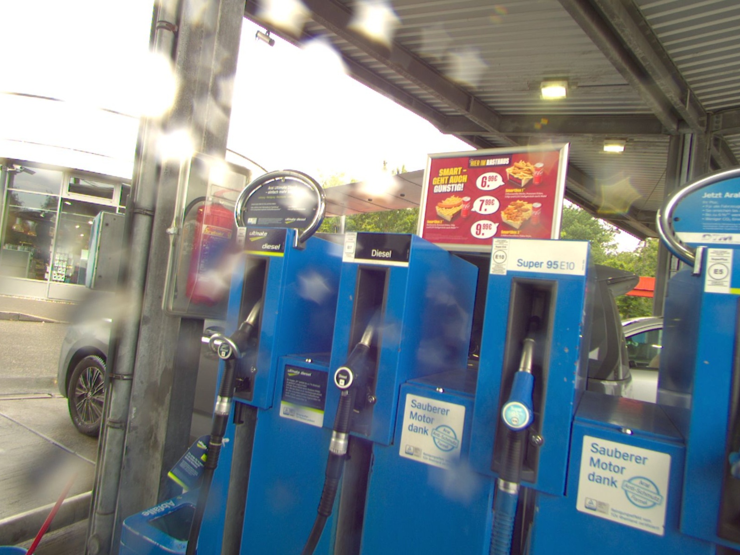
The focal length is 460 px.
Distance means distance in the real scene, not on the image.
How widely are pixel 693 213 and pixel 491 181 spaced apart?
774 cm

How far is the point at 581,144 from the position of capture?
1.24m

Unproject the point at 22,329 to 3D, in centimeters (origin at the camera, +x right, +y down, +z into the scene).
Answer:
(-666, 96, 839)

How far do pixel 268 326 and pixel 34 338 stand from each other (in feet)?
23.5

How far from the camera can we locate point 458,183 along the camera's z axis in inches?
51.6

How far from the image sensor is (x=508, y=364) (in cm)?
236

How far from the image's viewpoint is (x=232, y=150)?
6.80ft

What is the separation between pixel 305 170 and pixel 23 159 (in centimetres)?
1465

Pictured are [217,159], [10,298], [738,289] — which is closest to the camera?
[217,159]

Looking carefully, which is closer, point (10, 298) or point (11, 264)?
point (10, 298)

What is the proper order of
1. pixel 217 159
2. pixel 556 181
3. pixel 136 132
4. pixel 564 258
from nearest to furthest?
1. pixel 564 258
2. pixel 556 181
3. pixel 217 159
4. pixel 136 132

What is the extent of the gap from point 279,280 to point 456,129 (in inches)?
27.6

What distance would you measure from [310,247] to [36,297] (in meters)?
14.5

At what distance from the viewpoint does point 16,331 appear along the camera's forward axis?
803cm

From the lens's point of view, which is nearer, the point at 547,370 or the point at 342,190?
the point at 547,370

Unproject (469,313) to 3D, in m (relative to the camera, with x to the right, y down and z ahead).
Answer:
(0.34, 0.12, 1.59)

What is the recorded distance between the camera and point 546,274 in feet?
3.46

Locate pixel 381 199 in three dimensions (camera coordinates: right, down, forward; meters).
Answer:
(0.35, -2.38, 14.62)

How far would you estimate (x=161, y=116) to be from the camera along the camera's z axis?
1988mm

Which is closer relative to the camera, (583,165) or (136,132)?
(583,165)

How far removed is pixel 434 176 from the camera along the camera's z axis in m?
1.37

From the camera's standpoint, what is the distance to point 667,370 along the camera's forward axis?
4.46 ft

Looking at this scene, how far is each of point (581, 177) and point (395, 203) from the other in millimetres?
13830
